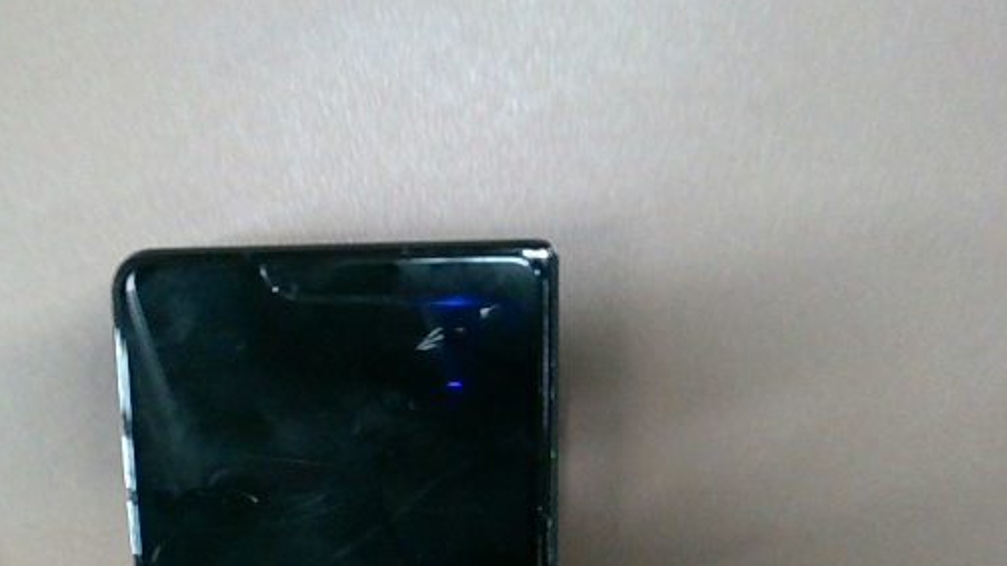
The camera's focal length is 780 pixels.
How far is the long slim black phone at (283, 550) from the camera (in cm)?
12.8
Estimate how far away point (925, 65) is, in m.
0.119
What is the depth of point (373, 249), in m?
0.117
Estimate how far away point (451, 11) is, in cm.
12.2
